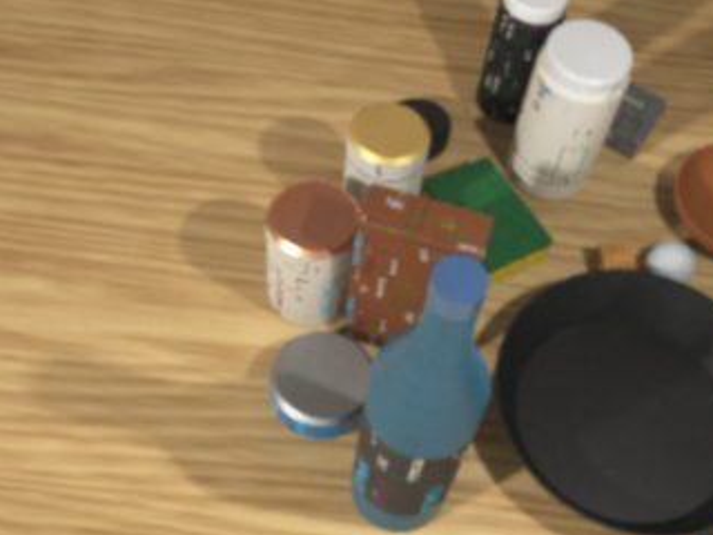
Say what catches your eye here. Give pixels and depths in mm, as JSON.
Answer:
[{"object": "ball", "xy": [671, 261], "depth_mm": 835}, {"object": "sponge", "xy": [511, 226], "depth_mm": 854}, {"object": "jar", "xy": [569, 108], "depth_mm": 810}]

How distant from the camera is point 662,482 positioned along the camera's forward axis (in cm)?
75.7

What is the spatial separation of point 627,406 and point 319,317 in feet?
0.882

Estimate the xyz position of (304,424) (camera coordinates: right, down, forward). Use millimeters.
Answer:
(-41, 122, 740)

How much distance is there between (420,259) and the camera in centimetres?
69.3

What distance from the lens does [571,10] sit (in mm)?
1058

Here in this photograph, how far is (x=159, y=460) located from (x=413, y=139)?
1.061 ft

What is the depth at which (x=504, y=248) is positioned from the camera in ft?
2.758

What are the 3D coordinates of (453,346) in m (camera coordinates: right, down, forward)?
(0.053, 0.043, 0.523)

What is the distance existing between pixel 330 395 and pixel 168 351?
0.486 ft

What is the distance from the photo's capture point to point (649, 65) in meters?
1.021

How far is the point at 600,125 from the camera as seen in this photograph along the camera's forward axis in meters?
0.831

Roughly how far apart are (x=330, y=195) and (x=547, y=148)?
0.707 ft

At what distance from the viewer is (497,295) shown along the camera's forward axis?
2.791ft

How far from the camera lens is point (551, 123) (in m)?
0.832
